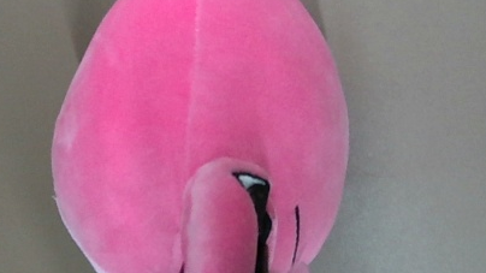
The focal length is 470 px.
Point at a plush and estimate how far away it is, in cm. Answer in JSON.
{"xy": [203, 96], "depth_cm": 16.0}
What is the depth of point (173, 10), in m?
0.17
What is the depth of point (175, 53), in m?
0.17
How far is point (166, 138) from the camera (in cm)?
15.9
